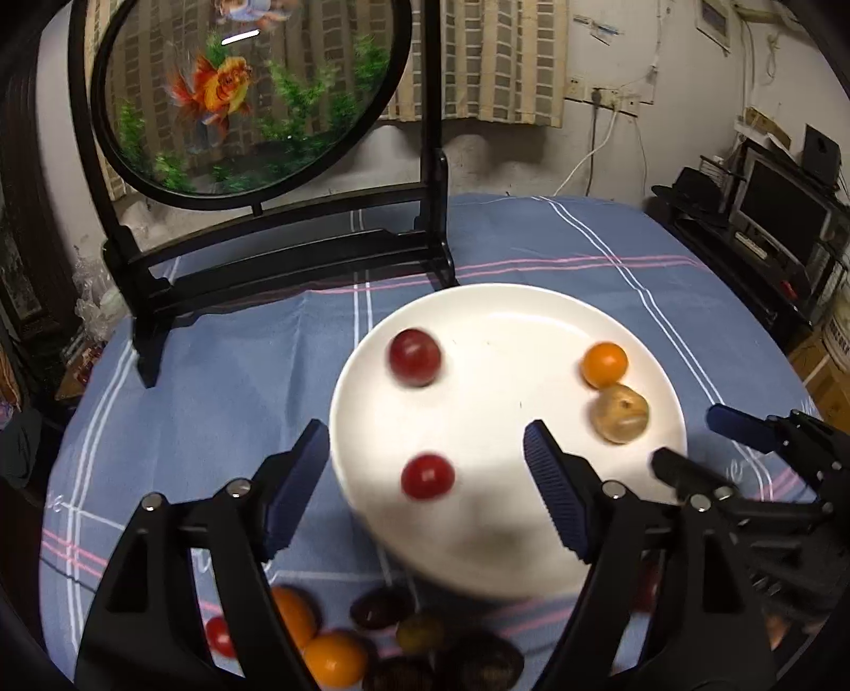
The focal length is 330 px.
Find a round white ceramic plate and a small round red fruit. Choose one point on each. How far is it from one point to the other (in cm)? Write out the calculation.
Round white ceramic plate: at (510, 319), depth ≈ 28.7 cm
Small round red fruit: at (428, 476), depth ≈ 17.2 cm
Gap in the image plane ≈ 12.1 cm
Depth gap = 28.7 − 17.2 = 11.5 cm
Straight-line distance = √(gap in the image plane² + depth gap²) = √(12.1² + 11.5²) = 16.7 cm
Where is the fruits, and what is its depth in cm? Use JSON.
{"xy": [604, 364], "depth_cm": 22.2}
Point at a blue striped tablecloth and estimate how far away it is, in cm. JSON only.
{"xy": [478, 250], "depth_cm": 37.7}
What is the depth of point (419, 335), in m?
0.23
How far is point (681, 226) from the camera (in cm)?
84.3
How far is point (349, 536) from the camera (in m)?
0.17
